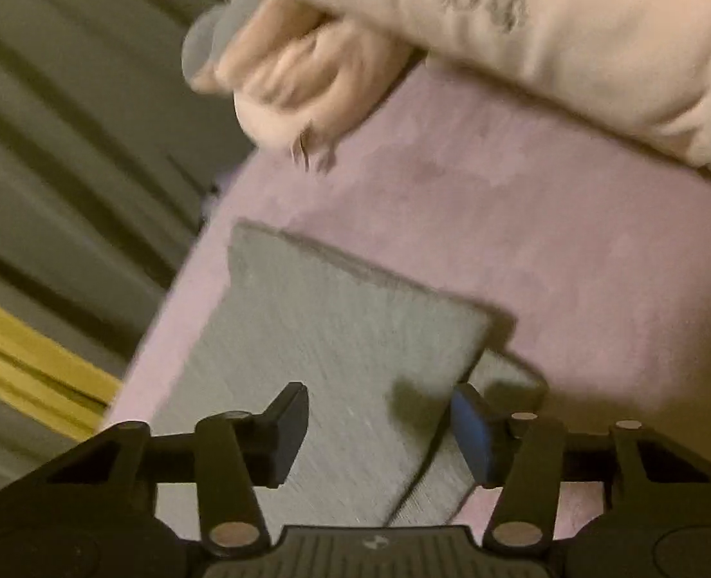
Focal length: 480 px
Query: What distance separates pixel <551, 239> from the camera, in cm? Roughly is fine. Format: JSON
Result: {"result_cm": 19}
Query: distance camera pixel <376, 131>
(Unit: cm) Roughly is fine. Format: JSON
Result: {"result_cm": 33}
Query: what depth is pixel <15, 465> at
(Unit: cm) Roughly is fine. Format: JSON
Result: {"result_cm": 99}
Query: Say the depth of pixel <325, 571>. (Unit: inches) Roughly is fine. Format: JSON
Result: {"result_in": 2}
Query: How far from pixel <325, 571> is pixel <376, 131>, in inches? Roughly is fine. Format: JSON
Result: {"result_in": 13}
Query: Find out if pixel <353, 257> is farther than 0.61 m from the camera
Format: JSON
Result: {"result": false}
